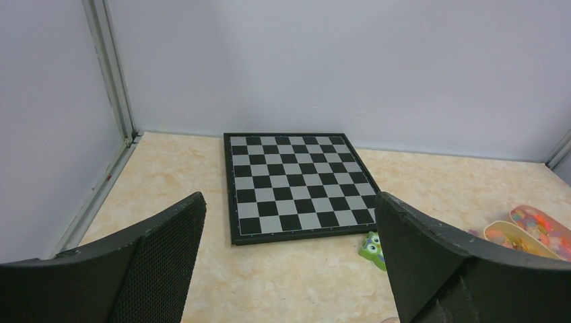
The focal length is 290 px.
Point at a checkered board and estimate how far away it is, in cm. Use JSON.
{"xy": [302, 186], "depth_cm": 59.6}
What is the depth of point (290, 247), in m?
0.502
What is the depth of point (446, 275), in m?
0.082
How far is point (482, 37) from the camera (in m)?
0.637
